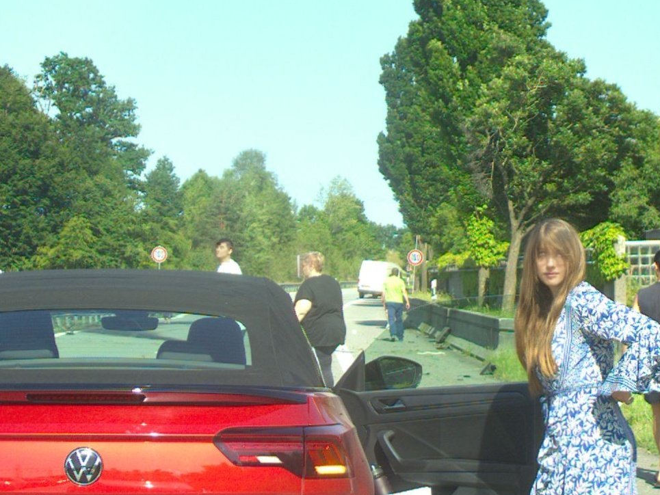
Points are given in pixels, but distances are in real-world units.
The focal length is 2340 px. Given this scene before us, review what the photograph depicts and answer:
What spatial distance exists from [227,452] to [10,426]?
2.16 feet

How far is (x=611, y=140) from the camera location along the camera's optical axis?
53.0 m

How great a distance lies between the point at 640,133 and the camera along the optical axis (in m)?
53.8

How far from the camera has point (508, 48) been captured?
209 feet

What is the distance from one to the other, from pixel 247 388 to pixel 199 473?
1.04 ft

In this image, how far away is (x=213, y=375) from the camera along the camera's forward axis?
7.17 metres

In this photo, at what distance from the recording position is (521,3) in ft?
210

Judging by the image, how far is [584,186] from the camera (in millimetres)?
55231

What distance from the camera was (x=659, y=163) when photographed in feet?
177

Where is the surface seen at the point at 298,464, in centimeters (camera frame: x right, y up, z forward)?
(-9, -63, 687)

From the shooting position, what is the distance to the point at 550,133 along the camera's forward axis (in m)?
55.1

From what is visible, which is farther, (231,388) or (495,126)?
(495,126)

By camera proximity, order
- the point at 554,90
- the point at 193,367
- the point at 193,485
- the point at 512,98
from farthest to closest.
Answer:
1. the point at 512,98
2. the point at 554,90
3. the point at 193,367
4. the point at 193,485

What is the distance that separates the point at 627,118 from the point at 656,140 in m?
0.82

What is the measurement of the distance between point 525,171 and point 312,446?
47.8m

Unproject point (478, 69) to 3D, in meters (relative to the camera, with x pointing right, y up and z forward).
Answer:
(4.01, 4.78, 63.70)

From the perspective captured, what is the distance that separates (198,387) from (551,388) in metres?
1.67

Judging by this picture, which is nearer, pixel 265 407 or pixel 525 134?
pixel 265 407

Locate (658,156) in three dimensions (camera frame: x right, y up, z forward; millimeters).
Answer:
(7519, 2072, 53864)

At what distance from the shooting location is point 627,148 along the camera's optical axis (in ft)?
174

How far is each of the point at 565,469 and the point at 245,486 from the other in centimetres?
164

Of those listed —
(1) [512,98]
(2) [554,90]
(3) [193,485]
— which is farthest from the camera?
(1) [512,98]

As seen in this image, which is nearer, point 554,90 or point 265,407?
point 265,407
